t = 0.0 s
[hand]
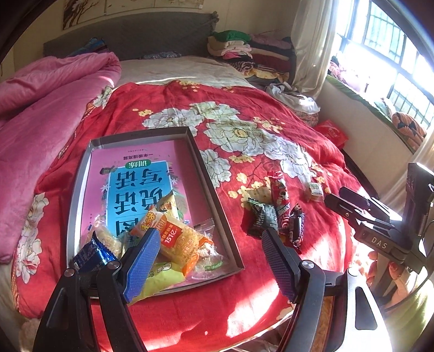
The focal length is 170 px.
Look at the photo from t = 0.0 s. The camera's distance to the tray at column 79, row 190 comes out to 21.6 cm.
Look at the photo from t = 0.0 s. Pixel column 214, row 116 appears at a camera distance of 46.1 cm.
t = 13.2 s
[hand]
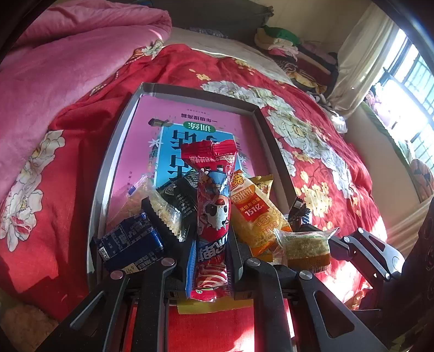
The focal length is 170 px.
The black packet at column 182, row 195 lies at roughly 15.2 cm from the camera.
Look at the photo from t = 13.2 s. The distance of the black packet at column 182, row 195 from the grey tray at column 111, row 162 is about 9.2 cm.
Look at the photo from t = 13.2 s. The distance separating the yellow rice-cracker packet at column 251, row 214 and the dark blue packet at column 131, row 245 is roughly 10.4 cm.
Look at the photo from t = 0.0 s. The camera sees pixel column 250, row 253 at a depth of 22.1 cm.
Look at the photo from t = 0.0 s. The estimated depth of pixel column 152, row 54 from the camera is 140.8 cm.
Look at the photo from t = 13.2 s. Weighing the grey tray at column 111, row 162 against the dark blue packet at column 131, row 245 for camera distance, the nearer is the dark blue packet.
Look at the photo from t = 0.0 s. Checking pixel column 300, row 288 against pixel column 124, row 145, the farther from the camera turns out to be pixel column 124, row 145.
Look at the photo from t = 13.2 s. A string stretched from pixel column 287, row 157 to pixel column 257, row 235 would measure 19.9 cm.
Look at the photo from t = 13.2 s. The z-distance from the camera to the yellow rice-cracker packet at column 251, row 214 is 14.9 cm.
